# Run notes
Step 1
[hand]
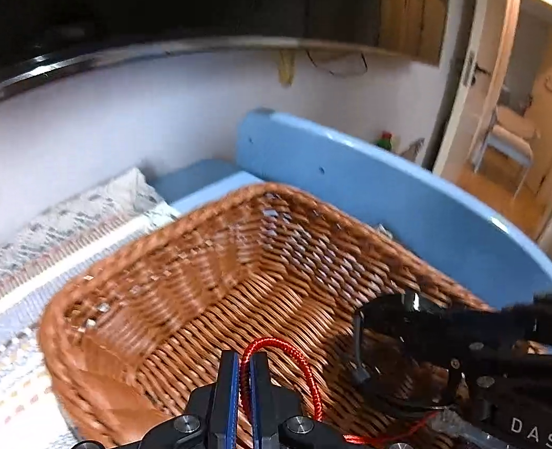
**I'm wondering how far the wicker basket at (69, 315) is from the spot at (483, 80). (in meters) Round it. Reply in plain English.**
1.70 m

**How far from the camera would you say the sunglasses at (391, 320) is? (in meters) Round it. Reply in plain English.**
Somewhere near 0.16 m.

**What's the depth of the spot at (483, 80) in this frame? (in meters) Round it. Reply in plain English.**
It's 1.20 m away.

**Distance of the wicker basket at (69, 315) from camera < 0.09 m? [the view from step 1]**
no

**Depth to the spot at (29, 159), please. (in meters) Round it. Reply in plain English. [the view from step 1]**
Approximately 0.22 m.

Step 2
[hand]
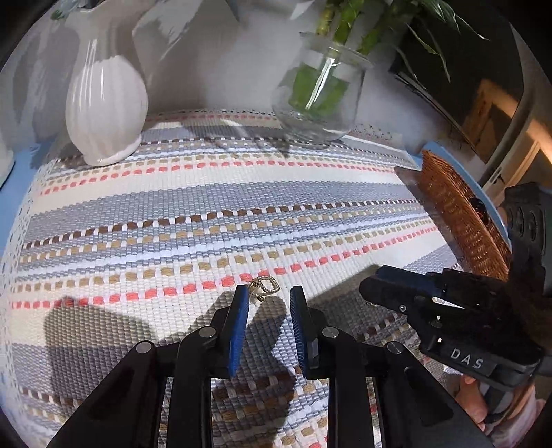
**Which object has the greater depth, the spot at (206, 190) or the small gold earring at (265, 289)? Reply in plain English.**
The spot at (206, 190) is further.

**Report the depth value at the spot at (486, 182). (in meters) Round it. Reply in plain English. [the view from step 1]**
2.51 m from the camera.

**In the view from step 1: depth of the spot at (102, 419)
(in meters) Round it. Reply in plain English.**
Its depth is about 0.09 m.

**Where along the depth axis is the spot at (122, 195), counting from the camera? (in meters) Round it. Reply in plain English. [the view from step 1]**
The depth is 0.29 m.

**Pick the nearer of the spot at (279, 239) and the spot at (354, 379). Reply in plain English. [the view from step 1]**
Going with the spot at (354, 379).

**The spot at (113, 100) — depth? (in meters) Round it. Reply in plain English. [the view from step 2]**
Around 0.12 m.

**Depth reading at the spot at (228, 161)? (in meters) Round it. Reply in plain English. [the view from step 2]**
That's 0.21 m.

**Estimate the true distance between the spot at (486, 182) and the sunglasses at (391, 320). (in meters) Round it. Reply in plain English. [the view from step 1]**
Around 3.04 m.

